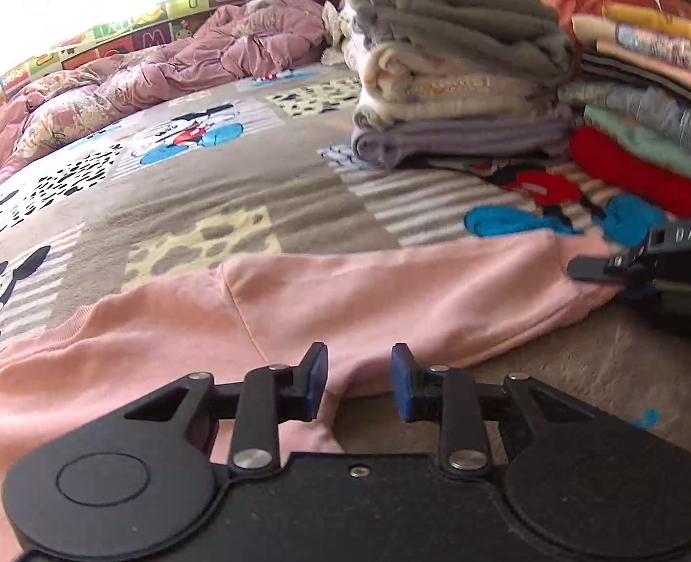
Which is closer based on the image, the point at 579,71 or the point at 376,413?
the point at 376,413

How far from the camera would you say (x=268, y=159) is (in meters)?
0.468

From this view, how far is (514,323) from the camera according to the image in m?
0.184

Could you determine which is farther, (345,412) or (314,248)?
(314,248)

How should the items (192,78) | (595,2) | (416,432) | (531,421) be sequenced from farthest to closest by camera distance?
(192,78)
(595,2)
(416,432)
(531,421)

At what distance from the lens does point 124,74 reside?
96.7 centimetres

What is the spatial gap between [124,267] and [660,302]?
1.314ft

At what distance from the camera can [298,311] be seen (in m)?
0.204

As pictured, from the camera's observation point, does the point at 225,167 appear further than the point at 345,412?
Yes

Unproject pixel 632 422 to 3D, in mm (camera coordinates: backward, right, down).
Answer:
(-145, 158, 81)

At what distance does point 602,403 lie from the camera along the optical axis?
15.9 cm

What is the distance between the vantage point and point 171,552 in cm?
3.7

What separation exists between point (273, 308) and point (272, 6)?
1474 millimetres

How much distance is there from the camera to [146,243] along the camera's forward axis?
1.020 ft

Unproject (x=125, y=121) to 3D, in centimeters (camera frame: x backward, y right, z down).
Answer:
(-91.1, -69.7, -48.7)

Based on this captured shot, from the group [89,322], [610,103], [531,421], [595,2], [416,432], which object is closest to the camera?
[531,421]

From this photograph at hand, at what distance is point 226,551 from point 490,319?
7.02 inches

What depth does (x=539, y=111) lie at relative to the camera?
0.324m

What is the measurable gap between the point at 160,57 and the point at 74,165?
2.678ft

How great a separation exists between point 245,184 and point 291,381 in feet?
1.134

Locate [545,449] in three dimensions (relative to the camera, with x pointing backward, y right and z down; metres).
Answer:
(-0.056, 0.037, 0.032)

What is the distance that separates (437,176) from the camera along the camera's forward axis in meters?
0.365
